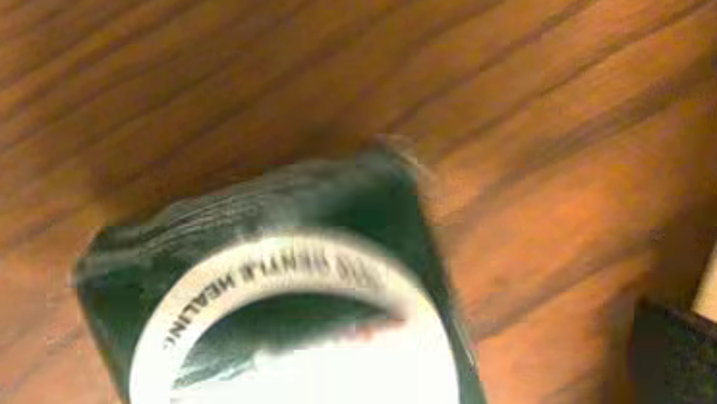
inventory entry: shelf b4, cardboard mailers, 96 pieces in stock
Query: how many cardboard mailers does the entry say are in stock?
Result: the entry lists 96 pieces in stock.
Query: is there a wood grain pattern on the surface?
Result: yes, the brown surface has dark wood grain streaks running across it.
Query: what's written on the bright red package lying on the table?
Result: the package is actually dark green, not red, and the readable words on it include "gentle healing".
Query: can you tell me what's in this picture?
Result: a blurry close-up of a dark green package with a round white design on a brown wood-grain surface, with a dark object at the right edge.
